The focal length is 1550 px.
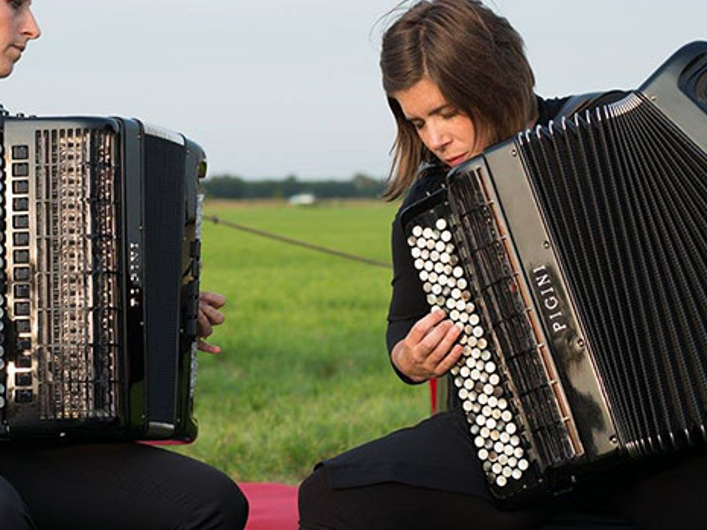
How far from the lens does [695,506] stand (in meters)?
3.29

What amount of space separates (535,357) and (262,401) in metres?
5.98

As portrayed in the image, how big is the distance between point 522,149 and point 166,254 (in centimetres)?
80

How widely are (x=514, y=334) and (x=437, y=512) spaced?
426mm

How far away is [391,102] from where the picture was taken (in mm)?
3744

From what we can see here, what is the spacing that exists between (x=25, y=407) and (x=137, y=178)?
21.1 inches

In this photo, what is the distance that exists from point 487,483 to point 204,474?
2.01 feet

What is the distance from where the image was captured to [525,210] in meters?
3.24

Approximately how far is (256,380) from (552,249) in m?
6.84

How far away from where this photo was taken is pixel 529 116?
11.9ft

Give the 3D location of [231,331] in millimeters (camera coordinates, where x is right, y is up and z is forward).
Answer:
(-1094, -602, 13922)

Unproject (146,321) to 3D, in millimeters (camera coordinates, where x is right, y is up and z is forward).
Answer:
(-443, -121, 3306)

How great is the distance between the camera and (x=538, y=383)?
10.5 ft

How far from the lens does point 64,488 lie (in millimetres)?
3268

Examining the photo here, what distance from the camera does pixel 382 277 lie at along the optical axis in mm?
24050

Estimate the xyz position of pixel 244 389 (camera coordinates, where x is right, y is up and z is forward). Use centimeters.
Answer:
(-67, -77, 953)

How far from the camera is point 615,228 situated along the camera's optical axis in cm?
325

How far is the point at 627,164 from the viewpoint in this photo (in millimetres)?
3256
